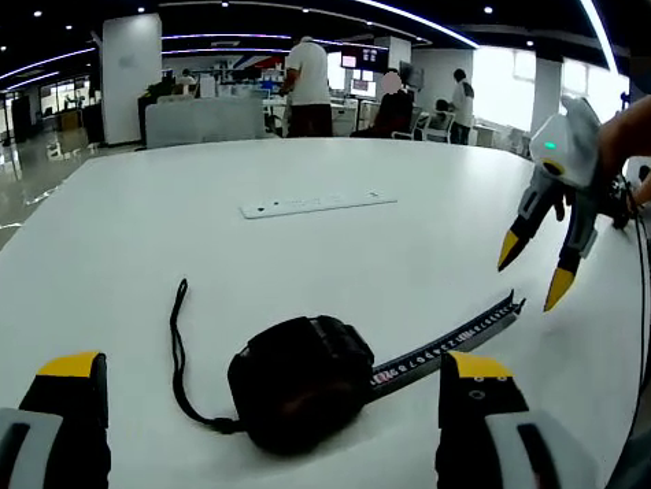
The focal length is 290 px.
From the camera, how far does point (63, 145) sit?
3.213m

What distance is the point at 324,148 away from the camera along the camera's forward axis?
907 mm

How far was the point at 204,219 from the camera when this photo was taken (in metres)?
0.408

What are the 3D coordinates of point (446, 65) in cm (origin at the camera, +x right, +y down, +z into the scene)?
(297.3, -404.0, 530.5)

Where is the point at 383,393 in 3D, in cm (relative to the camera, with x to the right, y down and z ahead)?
(4.8, 11.6, 20.0)

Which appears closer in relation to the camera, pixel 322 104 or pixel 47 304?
pixel 47 304

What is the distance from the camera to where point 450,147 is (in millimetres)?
1316

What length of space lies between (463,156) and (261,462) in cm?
129.9

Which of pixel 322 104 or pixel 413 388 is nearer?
pixel 413 388

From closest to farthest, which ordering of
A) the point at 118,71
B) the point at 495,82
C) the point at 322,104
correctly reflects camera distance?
1. the point at 322,104
2. the point at 118,71
3. the point at 495,82

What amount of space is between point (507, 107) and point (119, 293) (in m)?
6.451

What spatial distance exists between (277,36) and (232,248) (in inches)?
266.58

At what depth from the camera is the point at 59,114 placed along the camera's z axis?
3237mm

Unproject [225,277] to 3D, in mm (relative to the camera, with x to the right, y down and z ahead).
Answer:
(-109, 37, 300)

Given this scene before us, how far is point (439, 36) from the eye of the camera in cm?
488.9

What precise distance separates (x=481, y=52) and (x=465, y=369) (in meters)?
7.050

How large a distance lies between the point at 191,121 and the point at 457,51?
22.061 feet

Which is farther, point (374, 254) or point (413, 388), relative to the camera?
point (374, 254)

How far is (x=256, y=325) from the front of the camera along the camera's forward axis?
24.7 cm

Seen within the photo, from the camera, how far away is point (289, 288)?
29.8cm

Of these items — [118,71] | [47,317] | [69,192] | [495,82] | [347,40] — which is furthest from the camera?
[347,40]

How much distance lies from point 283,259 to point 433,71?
7.201m

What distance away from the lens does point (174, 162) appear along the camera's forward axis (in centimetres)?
67.5
